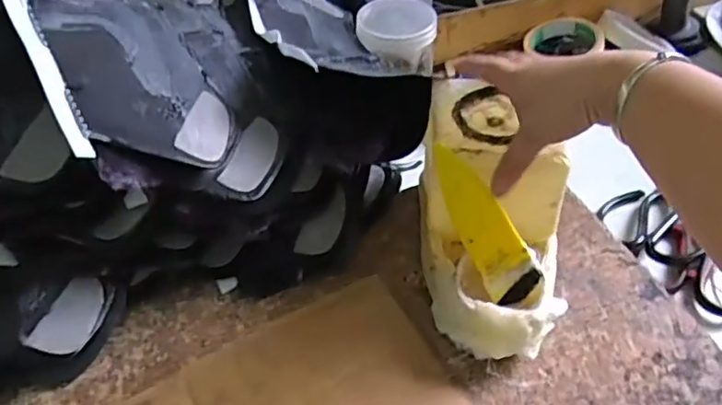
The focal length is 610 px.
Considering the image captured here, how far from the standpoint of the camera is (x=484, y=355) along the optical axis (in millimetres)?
449

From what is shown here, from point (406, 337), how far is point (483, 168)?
5.62 inches

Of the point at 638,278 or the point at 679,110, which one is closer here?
the point at 679,110

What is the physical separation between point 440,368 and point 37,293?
1.035 ft

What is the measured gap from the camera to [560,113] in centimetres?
40.8

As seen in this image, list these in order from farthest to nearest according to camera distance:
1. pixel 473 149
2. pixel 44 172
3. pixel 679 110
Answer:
1. pixel 473 149
2. pixel 44 172
3. pixel 679 110

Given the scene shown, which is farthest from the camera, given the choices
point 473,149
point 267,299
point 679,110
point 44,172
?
point 267,299

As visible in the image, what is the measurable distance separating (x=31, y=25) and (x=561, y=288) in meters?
0.451

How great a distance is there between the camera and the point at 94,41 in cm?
44.3

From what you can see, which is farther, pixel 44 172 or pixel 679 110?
pixel 44 172

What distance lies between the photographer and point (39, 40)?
1.350 ft

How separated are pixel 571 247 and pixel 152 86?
1.249 ft

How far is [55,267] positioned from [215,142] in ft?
0.530

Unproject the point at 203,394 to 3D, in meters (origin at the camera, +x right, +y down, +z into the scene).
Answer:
(-0.116, 0.141, 0.450)

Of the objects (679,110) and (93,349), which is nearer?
(679,110)

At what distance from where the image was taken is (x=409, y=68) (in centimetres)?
72.2

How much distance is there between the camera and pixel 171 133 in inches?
17.27

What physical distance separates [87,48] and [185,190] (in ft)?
0.397

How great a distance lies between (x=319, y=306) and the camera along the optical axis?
0.486 meters

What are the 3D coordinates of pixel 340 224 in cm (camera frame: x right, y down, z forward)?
(-1.8, 1.8, 52.0)

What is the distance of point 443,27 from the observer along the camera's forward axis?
77.9 centimetres

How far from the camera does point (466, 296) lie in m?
0.455

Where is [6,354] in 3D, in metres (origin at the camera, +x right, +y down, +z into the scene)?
(-0.265, 0.114, 0.457)
